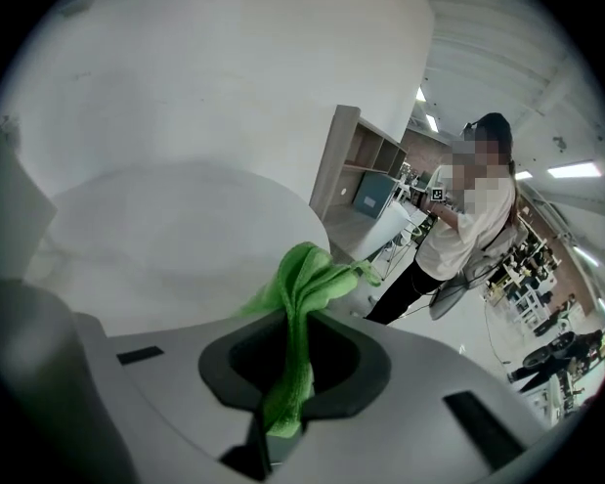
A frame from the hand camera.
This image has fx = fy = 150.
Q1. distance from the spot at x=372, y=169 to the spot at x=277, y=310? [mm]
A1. 993 millimetres

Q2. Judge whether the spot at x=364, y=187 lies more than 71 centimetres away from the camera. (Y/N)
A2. Y

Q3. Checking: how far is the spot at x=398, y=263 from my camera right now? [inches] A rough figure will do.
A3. 72 inches

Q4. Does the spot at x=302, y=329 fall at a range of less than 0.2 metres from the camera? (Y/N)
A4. Y

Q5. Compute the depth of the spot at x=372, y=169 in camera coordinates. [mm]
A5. 820 millimetres

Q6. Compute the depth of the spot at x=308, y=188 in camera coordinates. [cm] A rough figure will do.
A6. 80 centimetres

